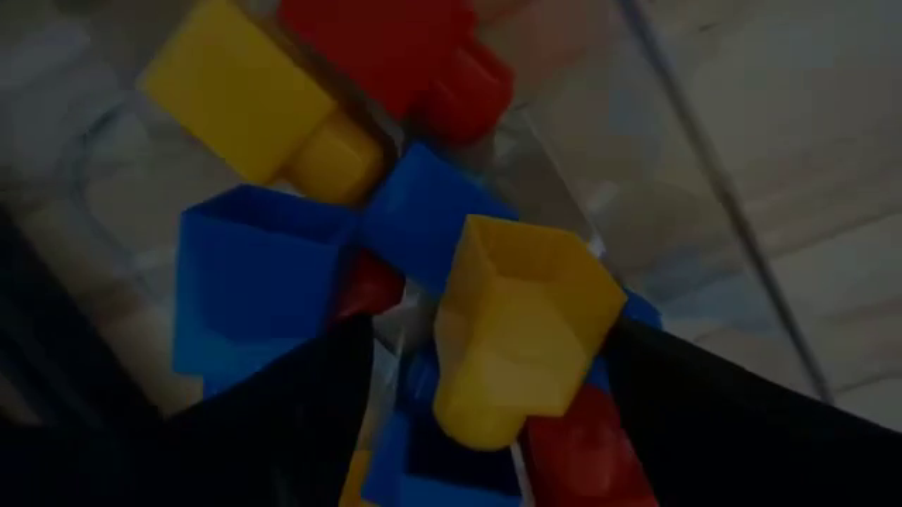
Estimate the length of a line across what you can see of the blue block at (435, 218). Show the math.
Real size ≈ 3.0 cm
Opposite edges: (399, 267), (466, 178)
Size in pixels = √((466 − 399)² + (267 − 178)²) = 111 px
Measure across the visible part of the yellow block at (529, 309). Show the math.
Real size ≈ 5.5 cm
Opposite edges: (488, 449), (554, 229)
Size in pixels = √((554 − 488)² + (449 − 229)²) = 230 px
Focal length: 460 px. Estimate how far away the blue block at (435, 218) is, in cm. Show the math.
Depth = focal length × real size / size in pixels = 460 × 3.0 / 111 = 12.4 cm
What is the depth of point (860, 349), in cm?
18.1
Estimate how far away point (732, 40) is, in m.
0.143
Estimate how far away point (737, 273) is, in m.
0.169
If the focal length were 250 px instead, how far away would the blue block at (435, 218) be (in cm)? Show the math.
Depth = focal length × real size / size in pixels = 250 × 3.0 / 111 = 6.8 cm
